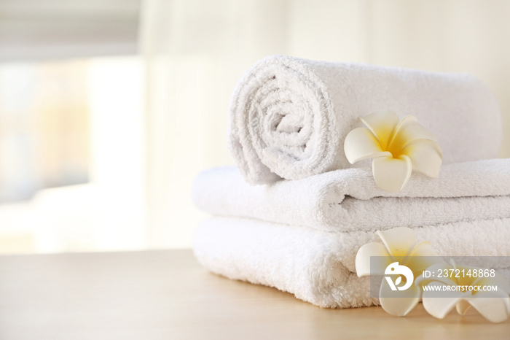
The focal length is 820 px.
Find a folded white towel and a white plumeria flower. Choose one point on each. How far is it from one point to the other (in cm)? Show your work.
Folded white towel: pixel (332, 103), depth ≈ 64.2 cm
White plumeria flower: pixel (394, 149), depth ≈ 65.4 cm
Offset in the image plane ≈ 6.1 cm
Depth offset = 65.4 − 64.2 = 1.2 cm
Straight-line distance = √(offset in the image plane² + depth offset²) = √(6.1² + 1.2²) = 6.2 cm
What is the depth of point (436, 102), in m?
0.752
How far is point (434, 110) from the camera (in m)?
0.747
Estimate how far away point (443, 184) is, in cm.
65.5
